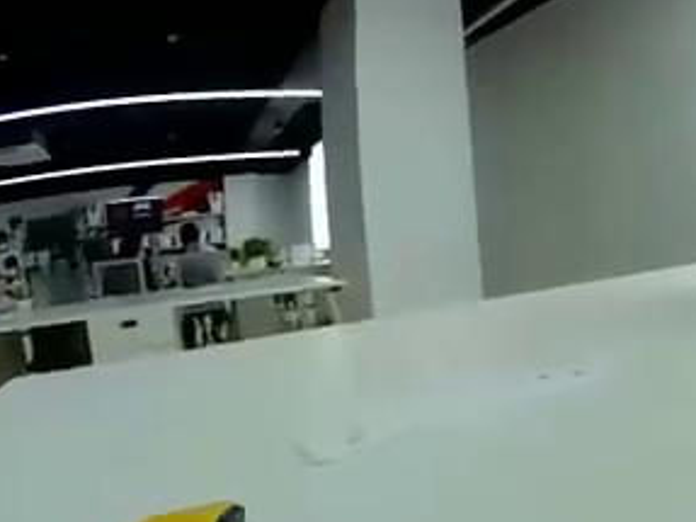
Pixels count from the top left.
Which sits in front relative to the camera, the spot at (403, 78) or the spot at (229, 496)? Format: JSON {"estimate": "spot at (229, 496)"}
Which sits in front relative to the camera, the spot at (112, 416) or the spot at (432, 328)? Format: JSON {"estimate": "spot at (112, 416)"}
Which sits in front relative to the camera, the spot at (428, 190) or the spot at (653, 379)? Format: JSON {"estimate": "spot at (653, 379)"}
What is the distance between the camera and the spot at (517, 171), in cm? Format: JSON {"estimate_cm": 338.2}
